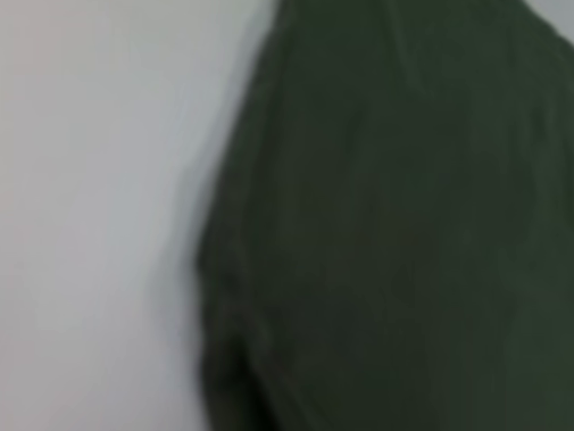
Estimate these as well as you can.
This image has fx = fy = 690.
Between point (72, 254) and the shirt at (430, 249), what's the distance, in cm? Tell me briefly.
That's roughly 16.8 cm.

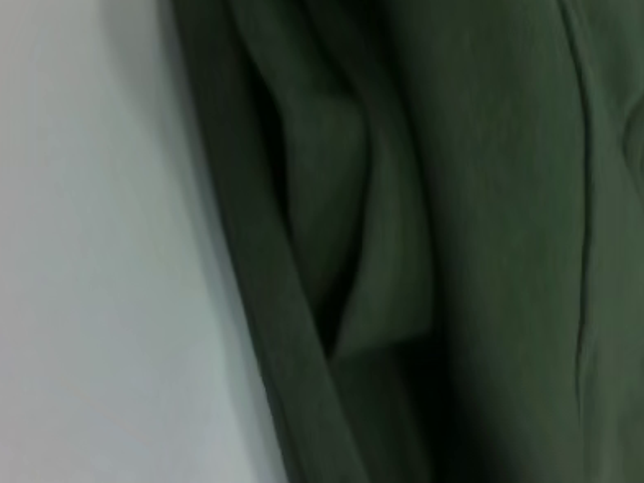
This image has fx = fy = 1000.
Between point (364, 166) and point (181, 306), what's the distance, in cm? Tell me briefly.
That's roughly 3.6 cm.

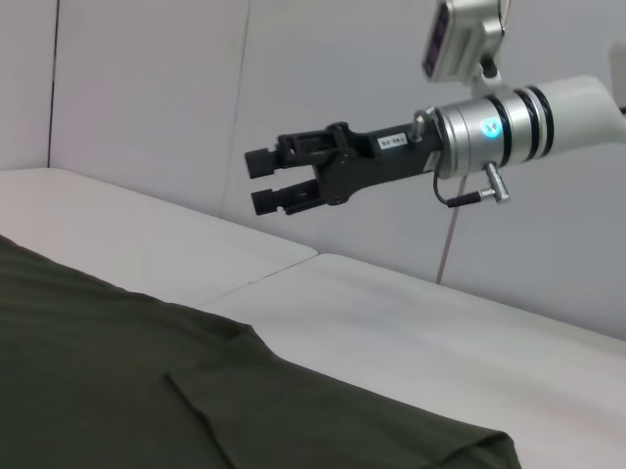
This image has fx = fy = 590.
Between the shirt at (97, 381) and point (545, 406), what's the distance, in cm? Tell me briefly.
That's roughly 39.5 cm.

